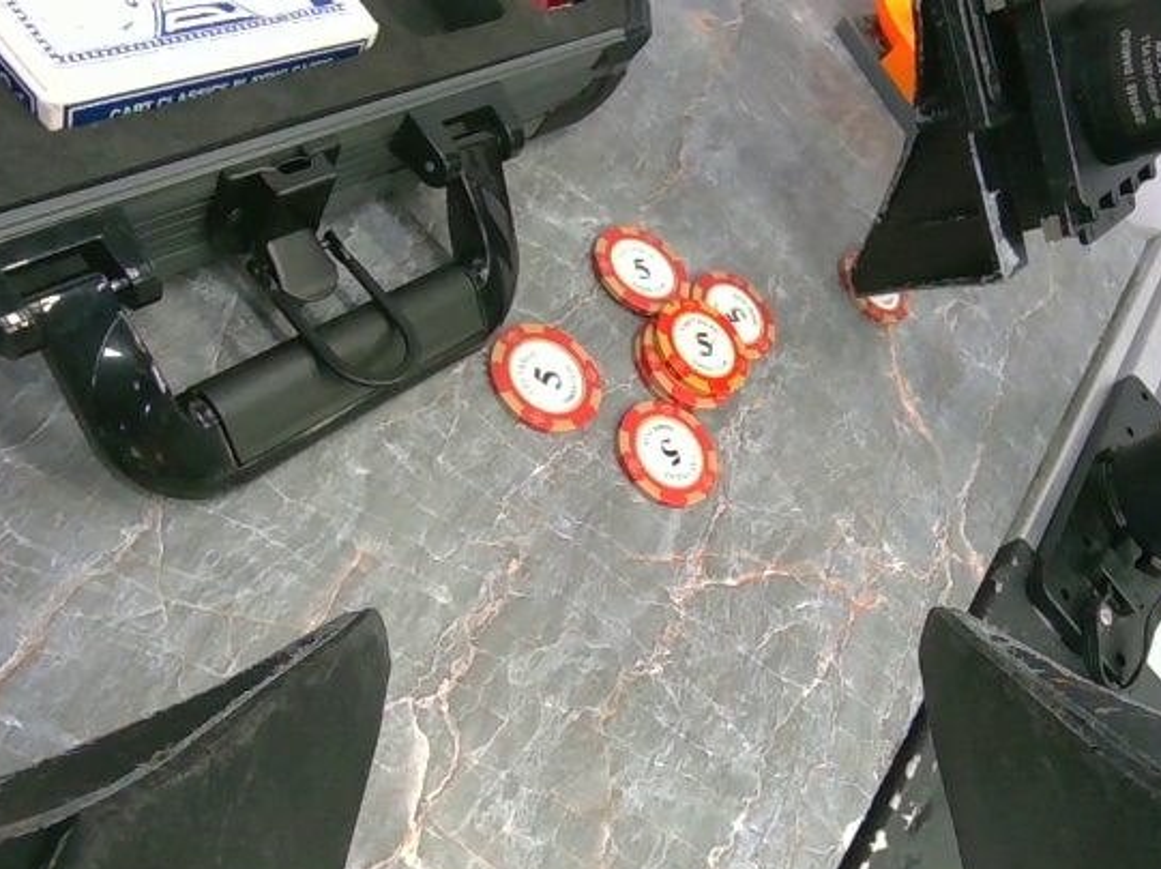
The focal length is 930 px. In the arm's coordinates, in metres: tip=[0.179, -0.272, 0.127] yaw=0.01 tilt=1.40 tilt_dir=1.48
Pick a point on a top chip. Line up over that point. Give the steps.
Top chip: pixel (640, 269)
Going straight down, the gripper lands at: (424, 779)
Error right in the image ≈ 0.057 m
Error up in the image ≈ 0.190 m
Image right, in the arm's axes = (cos(yaw), sin(yaw)) = (cos(0.01), sin(0.01)) = (1.000, 0.010)
Image up, in the arm's axes = (-sin(yaw), cos(yaw)) = (-0.010, 1.000)
Move = error right × image right + error up × image up = 0.057 × (1.000, 0.010) + 0.190 × (-0.010, 1.000) = (0.055, 0.191) m
Target = tip + move = (0.179, -0.272) + (0.055, 0.191) = (0.234, -0.081) m
Length of the move = √(0.055² + 0.191²) = 0.199 m
Lined up already (within 0.02 m)? 0.199 ≥ 0.02, so no
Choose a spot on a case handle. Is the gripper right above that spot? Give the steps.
Case handle: pixel (185, 440)
Going straight down, the gripper lands at: (424, 779)
Error right in the image ≈ -0.073 m
Error up in the image ≈ 0.065 m
Image right, in the arm's axes = (cos(yaw), sin(yaw)) = (cos(0.01), sin(0.01)) = (1.000, 0.010)
Image up, in the arm's axes = (-sin(yaw), cos(yaw)) = (-0.010, 1.000)
Move = error right × image right + error up × image up = -0.073 × (1.000, 0.010) + 0.065 × (-0.010, 1.000) = (-0.074, 0.064) m
Target = tip + move = (0.179, -0.272) + (-0.074, 0.064) = (0.105, -0.208) m
Length of the move = √((-0.074)² + 0.064²) = 0.098 m
Lined up (within 0.02 m)? 0.098 ≥ 0.02, so no
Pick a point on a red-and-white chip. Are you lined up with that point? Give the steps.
Red-and-white chip: pixel (546, 374)
Going straight down, the gripper lands at: (424, 779)
Error right in the image ≈ 0.023 m
Error up in the image ≈ 0.132 m
Image right, in the arm's axes = (cos(yaw), sin(yaw)) = (cos(0.01), sin(0.01)) = (1.000, 0.010)
Image up, in the arm's axes = (-sin(yaw), cos(yaw)) = (-0.010, 1.000)
Move = error right × image right + error up × image up = 0.023 × (1.000, 0.010) + 0.132 × (-0.010, 1.000) = (0.022, 0.132) m
Target = tip + move = (0.179, -0.272) + (0.022, 0.132) = (0.201, -0.140) m
Length of the move = √(0.022² + 0.132²) = 0.134 m
Lined up (within 0.02 m)? 0.134 ≥ 0.02, so no
